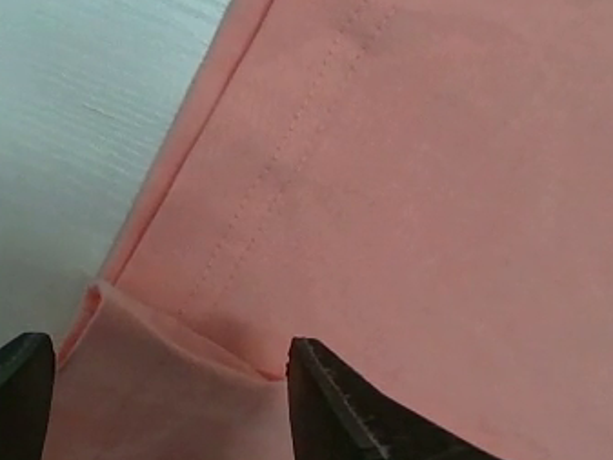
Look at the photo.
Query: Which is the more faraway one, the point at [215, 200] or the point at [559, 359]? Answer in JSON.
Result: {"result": "point at [559, 359]"}
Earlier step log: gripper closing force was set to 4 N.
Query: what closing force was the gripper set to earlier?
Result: 4 N
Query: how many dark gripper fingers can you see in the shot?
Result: There are two gripper fingers in view.
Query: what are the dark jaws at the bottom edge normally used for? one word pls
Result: Gripping
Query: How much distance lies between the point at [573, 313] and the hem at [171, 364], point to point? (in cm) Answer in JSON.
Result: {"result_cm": 10.6}
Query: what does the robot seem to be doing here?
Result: It seems to be handling a piece of pink fabric, possibly to fold or straighten it.
